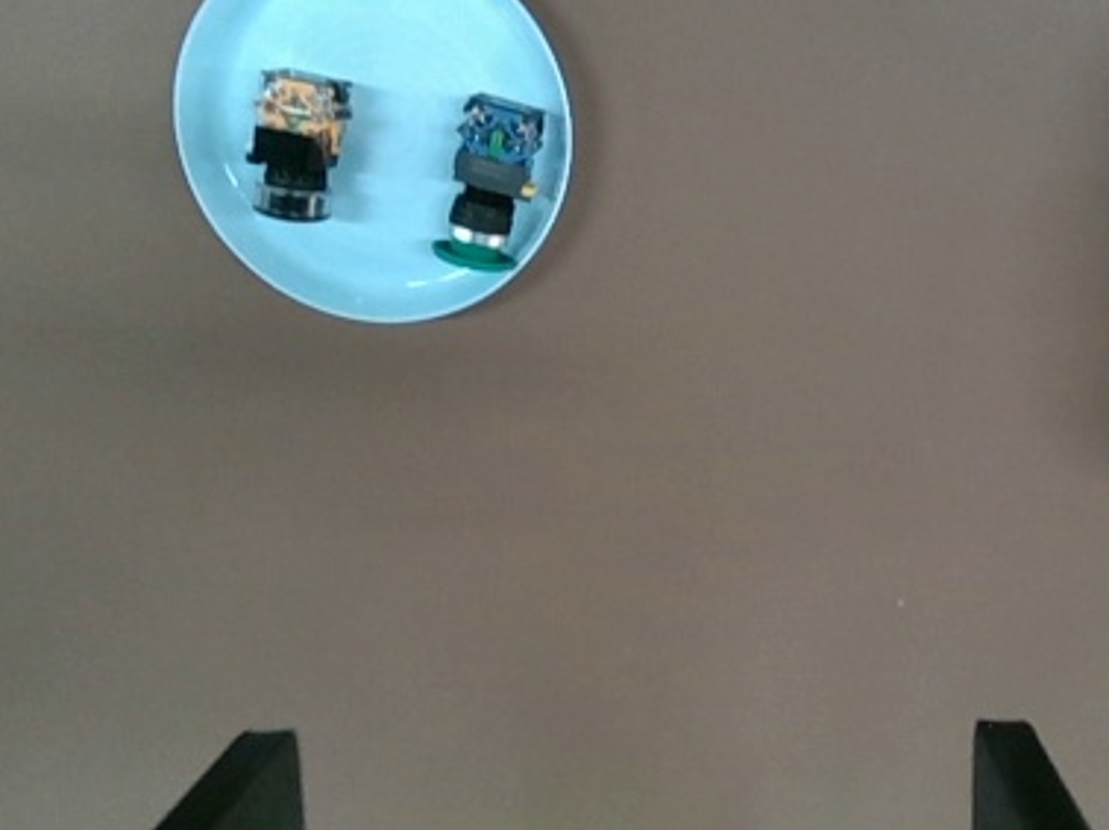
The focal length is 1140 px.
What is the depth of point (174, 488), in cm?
59.9
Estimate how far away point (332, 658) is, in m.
0.629
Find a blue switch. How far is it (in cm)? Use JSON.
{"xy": [494, 177], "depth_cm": 51.7}
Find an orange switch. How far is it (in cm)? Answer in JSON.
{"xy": [291, 148], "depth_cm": 51.4}
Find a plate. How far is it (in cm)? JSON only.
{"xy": [371, 1], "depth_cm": 52.2}
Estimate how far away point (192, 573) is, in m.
0.614
